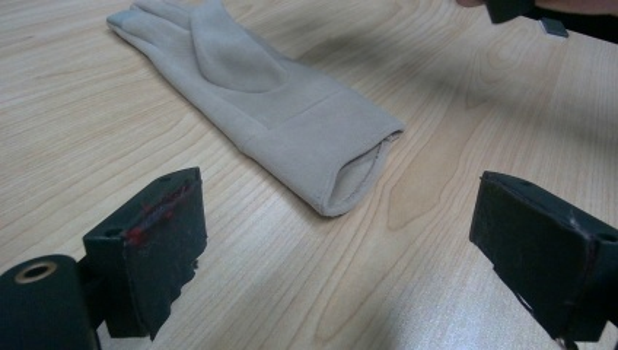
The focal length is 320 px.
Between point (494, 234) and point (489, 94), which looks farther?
point (489, 94)

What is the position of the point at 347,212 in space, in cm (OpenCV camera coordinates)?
(1.8, 1.7, 14.9)

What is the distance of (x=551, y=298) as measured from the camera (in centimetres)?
6.7

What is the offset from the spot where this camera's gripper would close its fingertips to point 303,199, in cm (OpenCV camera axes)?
(-1.2, 0.4, 3.7)

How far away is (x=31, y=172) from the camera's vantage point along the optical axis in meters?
0.147

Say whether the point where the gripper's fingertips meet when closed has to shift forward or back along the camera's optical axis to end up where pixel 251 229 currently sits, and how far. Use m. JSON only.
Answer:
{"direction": "forward", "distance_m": 0.024}

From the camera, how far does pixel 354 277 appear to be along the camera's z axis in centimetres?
12.6

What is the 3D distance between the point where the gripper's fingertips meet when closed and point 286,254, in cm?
3.6

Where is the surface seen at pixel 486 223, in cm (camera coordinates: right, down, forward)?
(4.9, 1.3, 8.7)

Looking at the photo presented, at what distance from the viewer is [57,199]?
0.138 m

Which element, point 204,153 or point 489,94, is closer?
point 204,153

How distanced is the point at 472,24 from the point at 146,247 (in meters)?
0.376

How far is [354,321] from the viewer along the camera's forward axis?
0.376 ft

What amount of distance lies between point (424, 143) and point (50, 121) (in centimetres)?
21.1

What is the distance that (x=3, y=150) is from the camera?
6.07 inches

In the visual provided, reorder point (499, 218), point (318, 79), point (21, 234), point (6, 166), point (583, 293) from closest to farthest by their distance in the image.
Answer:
point (583, 293), point (499, 218), point (21, 234), point (6, 166), point (318, 79)

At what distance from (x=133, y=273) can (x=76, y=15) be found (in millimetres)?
298

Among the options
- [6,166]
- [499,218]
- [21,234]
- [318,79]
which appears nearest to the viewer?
[499,218]

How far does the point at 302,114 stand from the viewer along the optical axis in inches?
7.74

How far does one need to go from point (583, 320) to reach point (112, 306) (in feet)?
0.308

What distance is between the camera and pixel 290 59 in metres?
0.239

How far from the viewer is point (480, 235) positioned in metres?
0.090

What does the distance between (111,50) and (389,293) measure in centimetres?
24.6

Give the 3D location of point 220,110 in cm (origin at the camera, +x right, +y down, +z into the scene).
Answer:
(-5.3, -3.9, 19.1)

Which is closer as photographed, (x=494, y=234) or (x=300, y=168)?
(x=494, y=234)

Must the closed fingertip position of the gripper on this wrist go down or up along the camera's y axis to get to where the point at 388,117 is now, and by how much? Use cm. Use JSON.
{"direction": "up", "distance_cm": 4.4}
